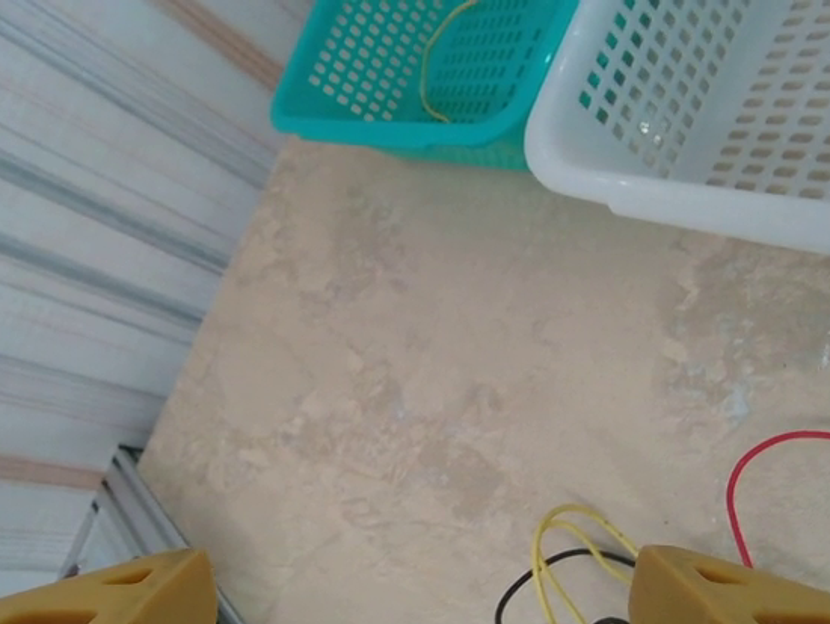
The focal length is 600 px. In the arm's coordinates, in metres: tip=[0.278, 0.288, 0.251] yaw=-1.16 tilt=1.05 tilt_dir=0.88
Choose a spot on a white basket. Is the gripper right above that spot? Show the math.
White basket: at (744, 120)
Where the gripper would land: (754, 602)
Gap right in the picture ~ 0.048 m
Gap up in the picture ~ 0.241 m
Picture right, in the arm's axes = (cos(yaw), sin(yaw)) = (cos(-1.16), sin(-1.16)) = (0.399, -0.917)
Picture up, in the arm's axes = (-sin(yaw), cos(yaw)) = (0.917, 0.399)
Move = gap right * picture right + gap up * picture up = 0.048 * (0.399, -0.917) + 0.241 * (0.917, 0.399) = (0.240, 0.052) m
New position = tip + move = (0.278, 0.288) + (0.240, 0.052) = (0.518, 0.340) m
Length of the move = sqrt(0.240**2 + 0.052**2) = 0.246 m
Lined up (within 0.02 m)? 0.246 >= 0.02, so no
